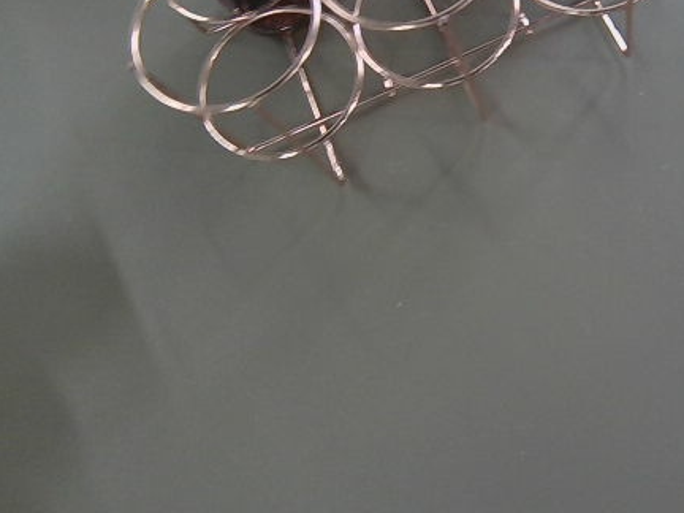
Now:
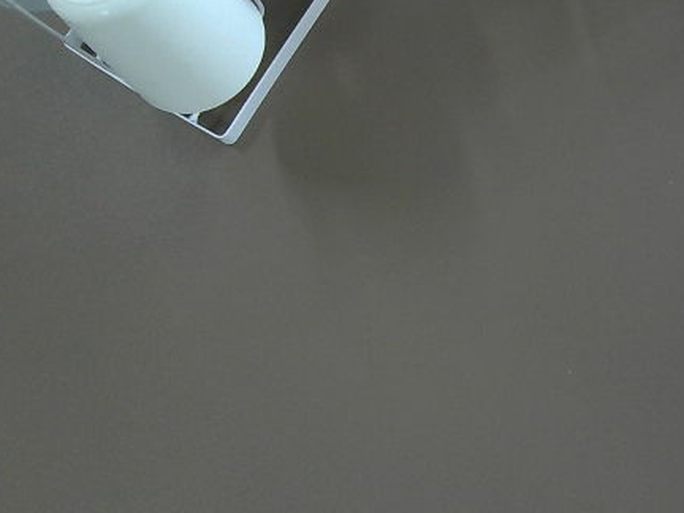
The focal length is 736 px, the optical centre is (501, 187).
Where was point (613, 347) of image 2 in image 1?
out of view
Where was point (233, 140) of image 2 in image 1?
out of view
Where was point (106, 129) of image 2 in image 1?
out of view
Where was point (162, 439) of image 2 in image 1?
out of view
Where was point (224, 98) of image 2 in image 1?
out of view
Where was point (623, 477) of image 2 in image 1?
out of view
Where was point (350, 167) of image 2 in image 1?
out of view
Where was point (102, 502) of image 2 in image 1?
out of view
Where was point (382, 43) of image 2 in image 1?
out of view
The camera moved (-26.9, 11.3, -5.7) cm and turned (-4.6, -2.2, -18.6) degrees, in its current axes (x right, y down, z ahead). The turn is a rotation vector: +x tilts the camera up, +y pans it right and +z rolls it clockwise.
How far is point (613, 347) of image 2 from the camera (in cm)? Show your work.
Same point in image 1: out of view, so can't triangulate
Depth ~ 41.6 cm
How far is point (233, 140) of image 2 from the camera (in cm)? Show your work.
Same point in image 1: out of view, so can't triangulate
Depth ~ 45.5 cm
